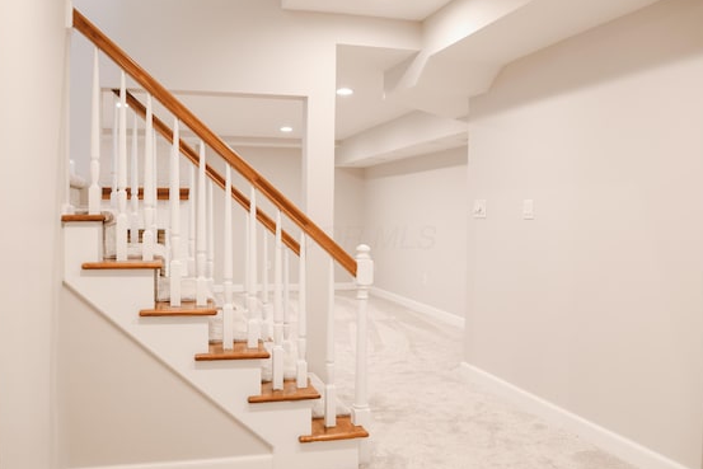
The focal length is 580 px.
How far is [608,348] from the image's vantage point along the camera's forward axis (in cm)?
292

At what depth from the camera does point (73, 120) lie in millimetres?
3622

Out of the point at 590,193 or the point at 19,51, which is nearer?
the point at 19,51

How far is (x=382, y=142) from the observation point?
23.7ft

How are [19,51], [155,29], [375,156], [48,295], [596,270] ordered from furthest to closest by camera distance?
[375,156]
[155,29]
[596,270]
[48,295]
[19,51]

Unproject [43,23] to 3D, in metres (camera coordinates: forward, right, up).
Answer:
(1.90, -1.00, 0.69)

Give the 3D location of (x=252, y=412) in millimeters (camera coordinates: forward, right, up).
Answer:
(2493, -427, -766)

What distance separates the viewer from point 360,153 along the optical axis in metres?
8.01

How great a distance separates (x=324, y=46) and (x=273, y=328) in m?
2.02

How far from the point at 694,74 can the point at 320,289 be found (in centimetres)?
236

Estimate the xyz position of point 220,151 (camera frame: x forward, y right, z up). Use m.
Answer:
(2.48, -0.56, 0.35)

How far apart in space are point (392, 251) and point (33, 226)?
671 centimetres

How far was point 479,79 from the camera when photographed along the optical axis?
389 centimetres

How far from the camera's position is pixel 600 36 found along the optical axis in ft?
9.76

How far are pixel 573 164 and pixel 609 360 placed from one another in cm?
105

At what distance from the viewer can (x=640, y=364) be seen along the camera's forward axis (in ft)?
8.94

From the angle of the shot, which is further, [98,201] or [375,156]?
[375,156]

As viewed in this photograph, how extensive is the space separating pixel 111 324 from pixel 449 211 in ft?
15.4

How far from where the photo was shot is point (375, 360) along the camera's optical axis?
4744 mm

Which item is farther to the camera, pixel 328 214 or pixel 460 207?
pixel 460 207

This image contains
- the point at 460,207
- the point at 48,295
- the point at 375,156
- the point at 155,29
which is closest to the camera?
the point at 48,295

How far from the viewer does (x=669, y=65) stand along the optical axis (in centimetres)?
259

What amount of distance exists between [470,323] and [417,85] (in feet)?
5.67
